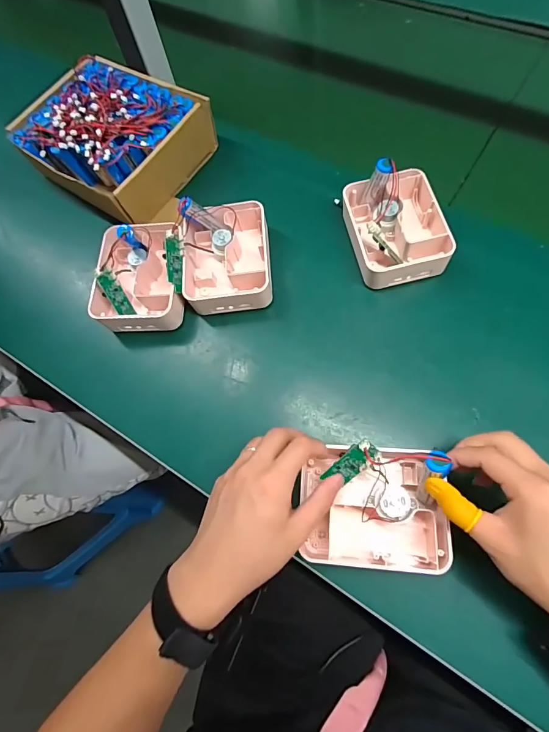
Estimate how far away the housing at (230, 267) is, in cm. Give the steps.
Endpoints: (227, 204), (227, 313)
Actual span ≈ 13.1 cm
Span in the image = 313 - 204 = 109 px
Focal length ≈ 380 px
Distance = focal length · actual span / span in the image = 380 · 13.1 / 109 = 45.7 cm
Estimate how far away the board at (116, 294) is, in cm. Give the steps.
Endpoints: (103, 267), (130, 315)
Actual span ≈ 6.4 cm
Span in the image = √((130 - 103)² + (315 - 267)²) = 55 px
Distance = focal length · actual span / span in the image = 380 · 6.4 / 55 = 44.2 cm
